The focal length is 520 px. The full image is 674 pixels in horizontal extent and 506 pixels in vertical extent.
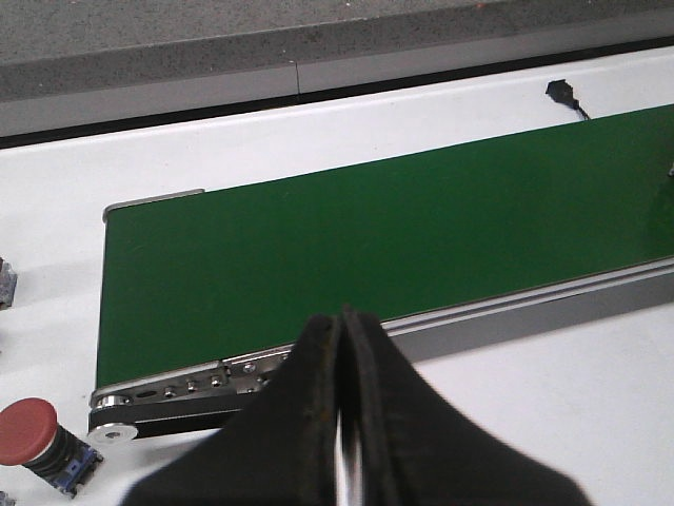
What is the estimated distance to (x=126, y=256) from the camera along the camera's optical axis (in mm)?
378

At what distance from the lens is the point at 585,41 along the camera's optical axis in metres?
0.617

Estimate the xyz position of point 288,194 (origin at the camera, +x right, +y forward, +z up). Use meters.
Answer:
(-0.040, 0.414, 0.028)

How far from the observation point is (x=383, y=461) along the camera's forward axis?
0.067 metres

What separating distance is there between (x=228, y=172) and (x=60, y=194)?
16.5 centimetres

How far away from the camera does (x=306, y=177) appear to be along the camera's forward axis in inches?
16.73

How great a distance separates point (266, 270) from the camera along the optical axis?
1.205 feet

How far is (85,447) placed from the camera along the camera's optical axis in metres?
0.339

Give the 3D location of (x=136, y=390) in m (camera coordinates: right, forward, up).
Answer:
(-0.122, 0.315, -0.097)

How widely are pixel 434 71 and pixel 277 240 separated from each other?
0.333m

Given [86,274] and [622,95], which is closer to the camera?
[86,274]

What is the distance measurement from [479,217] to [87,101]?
420 millimetres

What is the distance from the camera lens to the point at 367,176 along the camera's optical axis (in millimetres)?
423

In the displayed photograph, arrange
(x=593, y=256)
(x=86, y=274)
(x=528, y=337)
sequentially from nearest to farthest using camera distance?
(x=593, y=256) → (x=528, y=337) → (x=86, y=274)

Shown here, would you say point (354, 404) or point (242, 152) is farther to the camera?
point (242, 152)

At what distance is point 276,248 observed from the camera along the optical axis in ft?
1.246

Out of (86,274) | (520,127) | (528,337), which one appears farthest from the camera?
(520,127)

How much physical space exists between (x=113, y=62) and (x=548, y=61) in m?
0.490

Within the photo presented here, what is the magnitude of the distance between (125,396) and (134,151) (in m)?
0.315

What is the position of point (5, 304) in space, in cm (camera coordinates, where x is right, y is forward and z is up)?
(-27.3, 42.9, -6.1)

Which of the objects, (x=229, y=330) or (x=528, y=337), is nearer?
(x=229, y=330)

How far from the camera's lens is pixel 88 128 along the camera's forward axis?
22.58 inches

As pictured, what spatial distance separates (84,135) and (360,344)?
1.858 feet
